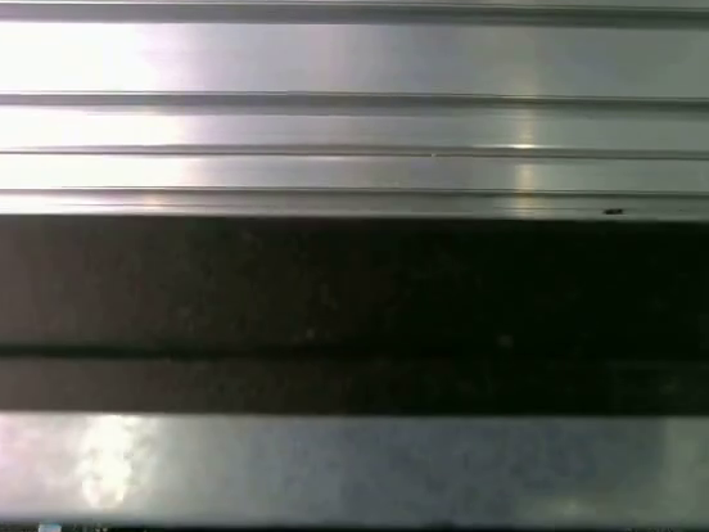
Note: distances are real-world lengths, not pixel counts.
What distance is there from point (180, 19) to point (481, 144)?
137 mm

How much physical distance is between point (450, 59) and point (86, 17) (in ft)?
0.507

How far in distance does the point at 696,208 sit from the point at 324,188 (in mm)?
159

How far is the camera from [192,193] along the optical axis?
21.2 centimetres

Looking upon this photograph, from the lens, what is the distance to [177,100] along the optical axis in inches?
8.31

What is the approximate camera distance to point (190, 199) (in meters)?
0.212

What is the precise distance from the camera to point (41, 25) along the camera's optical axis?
209mm

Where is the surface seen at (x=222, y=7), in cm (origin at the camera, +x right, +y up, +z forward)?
(-5.5, 10.9, 21.0)

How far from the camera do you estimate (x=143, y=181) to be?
0.211m

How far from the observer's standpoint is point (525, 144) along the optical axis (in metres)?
0.215

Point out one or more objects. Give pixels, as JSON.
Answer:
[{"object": "case wall", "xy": [350, 469]}]

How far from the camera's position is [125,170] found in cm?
21.1

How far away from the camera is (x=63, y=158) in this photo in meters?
0.210

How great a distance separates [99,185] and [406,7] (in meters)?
0.149

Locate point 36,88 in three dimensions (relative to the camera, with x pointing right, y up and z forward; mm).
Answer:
(-133, 75, 208)
